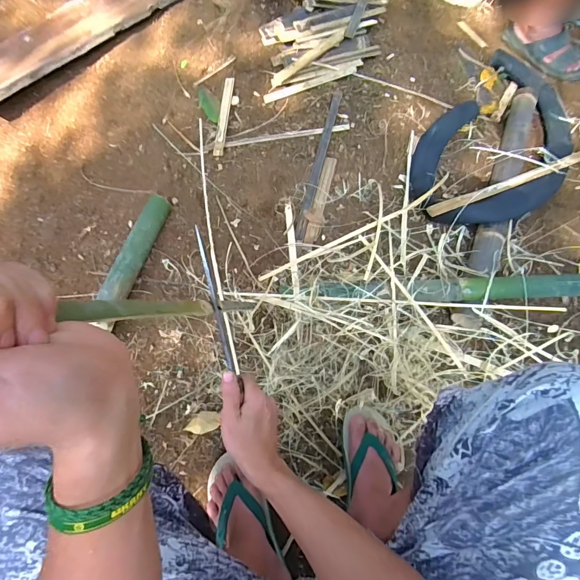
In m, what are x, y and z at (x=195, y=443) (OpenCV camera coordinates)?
(-0.188, 0.306, 0.737)

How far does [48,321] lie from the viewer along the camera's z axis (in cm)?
19.0

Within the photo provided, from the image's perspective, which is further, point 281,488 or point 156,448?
point 156,448

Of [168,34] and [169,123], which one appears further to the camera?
[168,34]

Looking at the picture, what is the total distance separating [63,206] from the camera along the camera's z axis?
3.125 ft

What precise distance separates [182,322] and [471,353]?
2.089 feet

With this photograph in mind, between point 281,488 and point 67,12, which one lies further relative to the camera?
point 67,12

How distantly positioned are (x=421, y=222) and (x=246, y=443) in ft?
2.29

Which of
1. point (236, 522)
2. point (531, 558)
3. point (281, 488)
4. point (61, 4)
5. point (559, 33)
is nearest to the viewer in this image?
point (531, 558)

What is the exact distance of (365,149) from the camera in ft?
3.18

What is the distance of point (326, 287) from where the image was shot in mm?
814

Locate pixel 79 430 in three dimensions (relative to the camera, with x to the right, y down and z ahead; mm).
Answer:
(-97, 65, 170)

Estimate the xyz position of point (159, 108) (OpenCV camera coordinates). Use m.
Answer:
(-0.367, -0.514, 1.046)

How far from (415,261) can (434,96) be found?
0.54m

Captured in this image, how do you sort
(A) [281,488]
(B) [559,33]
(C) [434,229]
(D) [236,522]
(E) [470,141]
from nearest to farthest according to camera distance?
(A) [281,488]
(D) [236,522]
(C) [434,229]
(E) [470,141]
(B) [559,33]

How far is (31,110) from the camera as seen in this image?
3.562 feet

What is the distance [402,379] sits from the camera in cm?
75.7

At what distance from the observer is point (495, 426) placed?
0.39m

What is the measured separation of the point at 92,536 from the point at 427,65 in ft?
4.34

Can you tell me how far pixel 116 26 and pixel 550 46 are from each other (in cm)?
133.8

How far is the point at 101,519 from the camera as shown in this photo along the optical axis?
8.25 inches

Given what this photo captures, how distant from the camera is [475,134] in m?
1.03

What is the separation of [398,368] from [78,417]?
67.9 centimetres
